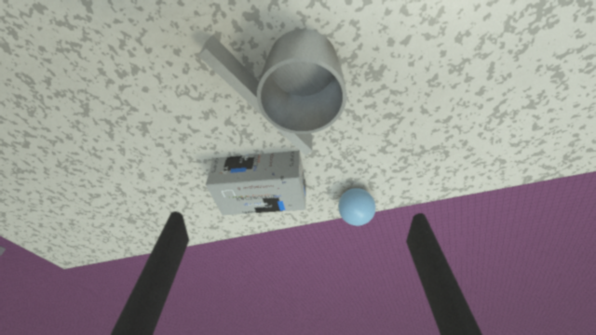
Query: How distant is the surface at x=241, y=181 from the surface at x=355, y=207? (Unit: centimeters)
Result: 12
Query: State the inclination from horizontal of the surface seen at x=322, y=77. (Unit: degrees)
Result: 0
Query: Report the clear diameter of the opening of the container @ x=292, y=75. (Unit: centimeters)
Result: 5
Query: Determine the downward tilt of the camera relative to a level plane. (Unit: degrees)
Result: 44
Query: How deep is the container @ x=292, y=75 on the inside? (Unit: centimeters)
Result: 4
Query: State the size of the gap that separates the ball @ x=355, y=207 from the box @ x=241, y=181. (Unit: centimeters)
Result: 4
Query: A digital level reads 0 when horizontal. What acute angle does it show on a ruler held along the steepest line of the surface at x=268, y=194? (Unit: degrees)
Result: 0
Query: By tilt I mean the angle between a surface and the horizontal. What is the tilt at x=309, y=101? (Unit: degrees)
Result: 85
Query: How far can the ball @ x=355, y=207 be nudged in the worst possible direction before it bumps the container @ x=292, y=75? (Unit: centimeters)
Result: 12
